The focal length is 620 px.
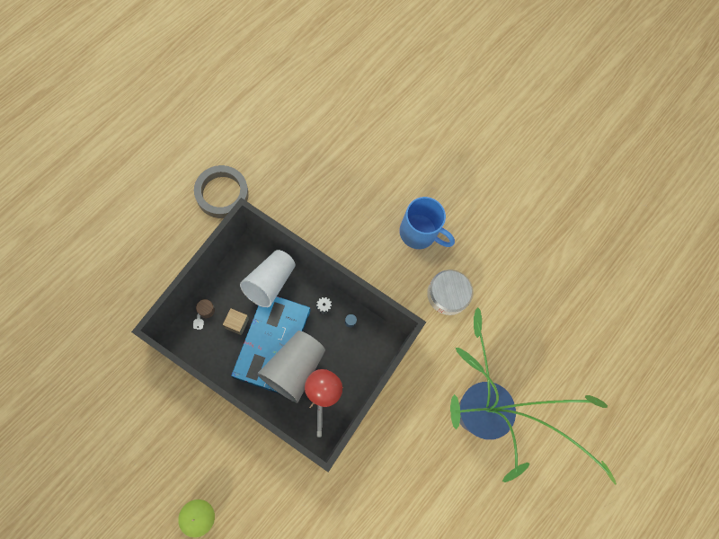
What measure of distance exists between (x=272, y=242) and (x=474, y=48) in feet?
2.120

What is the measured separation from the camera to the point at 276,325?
1.131 metres

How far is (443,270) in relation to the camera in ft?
3.923

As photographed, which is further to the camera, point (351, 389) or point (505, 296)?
point (505, 296)

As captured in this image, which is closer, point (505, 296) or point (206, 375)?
point (206, 375)

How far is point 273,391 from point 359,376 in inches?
6.38

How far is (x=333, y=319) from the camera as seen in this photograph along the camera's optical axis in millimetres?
1180

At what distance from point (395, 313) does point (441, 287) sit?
5.06 inches

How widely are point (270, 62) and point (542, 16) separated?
640mm

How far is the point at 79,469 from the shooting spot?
3.512ft

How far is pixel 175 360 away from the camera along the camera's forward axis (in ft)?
3.344

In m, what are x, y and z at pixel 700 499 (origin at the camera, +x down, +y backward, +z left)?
(0.427, -1.140, -0.632)

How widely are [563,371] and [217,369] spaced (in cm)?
65.8

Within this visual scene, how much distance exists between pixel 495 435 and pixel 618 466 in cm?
27.7

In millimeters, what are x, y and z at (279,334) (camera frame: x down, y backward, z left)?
(119, -1127, 147)

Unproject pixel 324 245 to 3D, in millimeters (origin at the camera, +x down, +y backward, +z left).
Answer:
(-47, -1224, 69)

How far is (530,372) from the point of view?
1.184 m

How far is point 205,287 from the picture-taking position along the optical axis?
3.865 feet

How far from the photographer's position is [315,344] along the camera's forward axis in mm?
1063

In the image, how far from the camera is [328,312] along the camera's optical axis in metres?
1.183
